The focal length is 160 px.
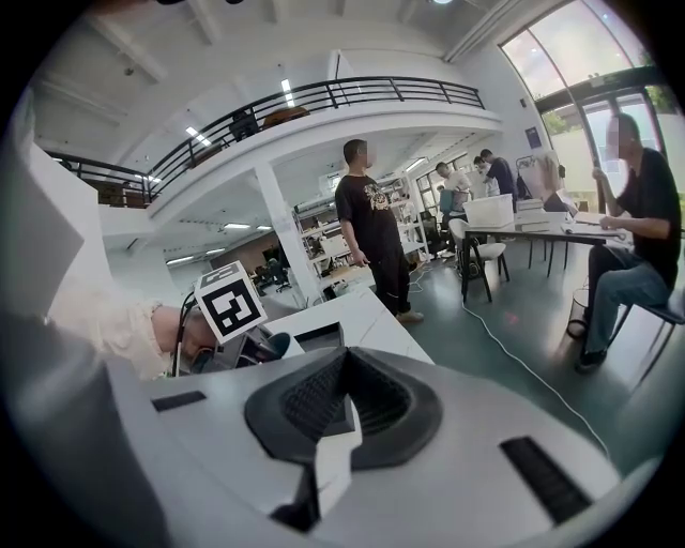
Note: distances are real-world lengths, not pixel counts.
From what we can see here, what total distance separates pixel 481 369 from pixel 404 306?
0.840 m

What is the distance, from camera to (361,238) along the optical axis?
1152 millimetres

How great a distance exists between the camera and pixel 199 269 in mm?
4589

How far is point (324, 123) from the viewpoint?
1904mm

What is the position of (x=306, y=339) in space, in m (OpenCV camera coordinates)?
(-0.130, 0.222, 0.481)

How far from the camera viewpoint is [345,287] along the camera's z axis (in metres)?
2.214

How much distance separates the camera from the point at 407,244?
3.017 meters

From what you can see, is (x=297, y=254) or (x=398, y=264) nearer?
(x=398, y=264)

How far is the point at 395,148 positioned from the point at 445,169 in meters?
2.056

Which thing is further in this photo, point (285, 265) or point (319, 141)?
point (285, 265)

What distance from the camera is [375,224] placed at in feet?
3.616

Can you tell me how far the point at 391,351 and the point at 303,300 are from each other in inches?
97.19

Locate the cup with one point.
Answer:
(275,346)

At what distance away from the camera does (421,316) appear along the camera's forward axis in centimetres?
149.7

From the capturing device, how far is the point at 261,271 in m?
5.127

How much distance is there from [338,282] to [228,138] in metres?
3.381

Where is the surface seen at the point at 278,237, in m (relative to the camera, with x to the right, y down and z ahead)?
(-1.023, -0.496, 2.268)

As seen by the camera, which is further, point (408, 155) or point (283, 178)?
point (408, 155)
